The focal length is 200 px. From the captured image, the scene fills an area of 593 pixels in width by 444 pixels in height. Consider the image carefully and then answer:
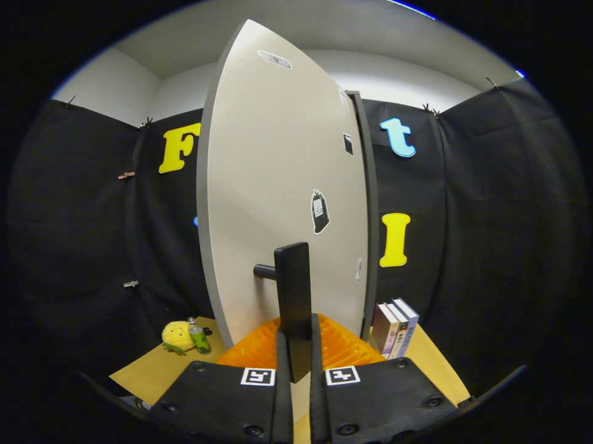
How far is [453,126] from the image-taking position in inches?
25.79

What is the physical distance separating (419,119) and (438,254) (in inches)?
32.14

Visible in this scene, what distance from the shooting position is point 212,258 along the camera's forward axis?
11.8 centimetres

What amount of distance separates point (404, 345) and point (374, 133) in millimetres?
992

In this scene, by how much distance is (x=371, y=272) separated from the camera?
355 millimetres

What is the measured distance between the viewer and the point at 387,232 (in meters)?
0.863

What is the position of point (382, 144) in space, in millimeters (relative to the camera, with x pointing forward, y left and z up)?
(824, -399, 421)

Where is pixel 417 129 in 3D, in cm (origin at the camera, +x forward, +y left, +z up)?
(79.1, -60.6, 55.1)

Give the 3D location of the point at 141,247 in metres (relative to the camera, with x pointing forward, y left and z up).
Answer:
(0.820, 0.811, -0.142)

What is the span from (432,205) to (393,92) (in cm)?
73.7

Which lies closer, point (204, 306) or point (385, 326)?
point (385, 326)

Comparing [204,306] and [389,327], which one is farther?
[204,306]

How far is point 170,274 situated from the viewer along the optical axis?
0.840 m

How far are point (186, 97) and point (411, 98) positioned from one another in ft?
4.239

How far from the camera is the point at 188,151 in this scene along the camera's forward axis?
82.5 centimetres

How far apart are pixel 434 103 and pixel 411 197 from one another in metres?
0.713

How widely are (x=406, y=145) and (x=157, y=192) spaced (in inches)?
49.15

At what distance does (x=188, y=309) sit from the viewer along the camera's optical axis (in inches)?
33.67

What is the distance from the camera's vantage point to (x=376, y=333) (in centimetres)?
53.9

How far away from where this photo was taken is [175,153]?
82.8cm

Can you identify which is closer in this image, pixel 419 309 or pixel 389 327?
pixel 389 327
